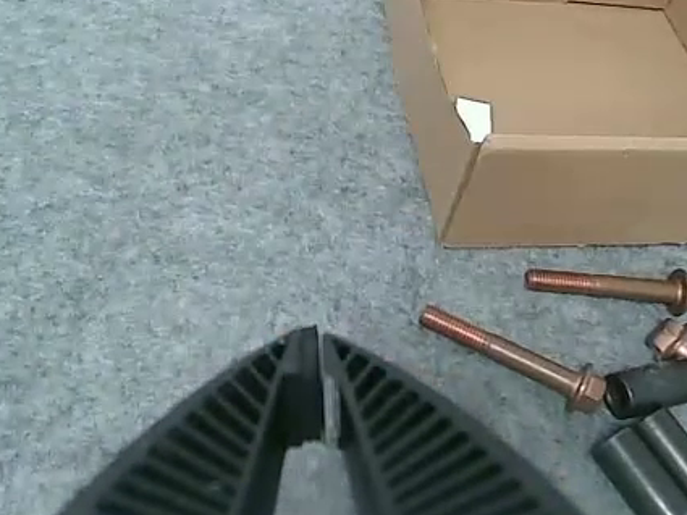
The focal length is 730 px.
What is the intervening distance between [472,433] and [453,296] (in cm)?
20.7

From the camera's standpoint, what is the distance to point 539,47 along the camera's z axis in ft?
1.337

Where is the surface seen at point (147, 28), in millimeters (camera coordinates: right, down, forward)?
(-99, -116, 369)

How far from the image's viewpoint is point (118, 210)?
11.97 inches

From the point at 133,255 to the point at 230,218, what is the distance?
4.3cm

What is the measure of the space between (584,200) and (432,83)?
8.0 cm

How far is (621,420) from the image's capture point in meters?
0.285

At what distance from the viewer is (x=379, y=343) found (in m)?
0.287

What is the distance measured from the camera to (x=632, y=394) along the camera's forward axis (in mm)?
273

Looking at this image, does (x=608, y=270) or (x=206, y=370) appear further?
(x=608, y=270)

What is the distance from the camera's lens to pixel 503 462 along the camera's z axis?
0.312 feet

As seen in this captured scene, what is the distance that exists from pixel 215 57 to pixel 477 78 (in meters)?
0.137

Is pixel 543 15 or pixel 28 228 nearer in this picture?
pixel 28 228

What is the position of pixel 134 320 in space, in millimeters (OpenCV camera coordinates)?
(-78, 23, 278)

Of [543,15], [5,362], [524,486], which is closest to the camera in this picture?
[524,486]

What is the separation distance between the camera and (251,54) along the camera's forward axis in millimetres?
371

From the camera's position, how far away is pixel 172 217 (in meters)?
0.307

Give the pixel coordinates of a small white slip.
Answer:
[472,120]
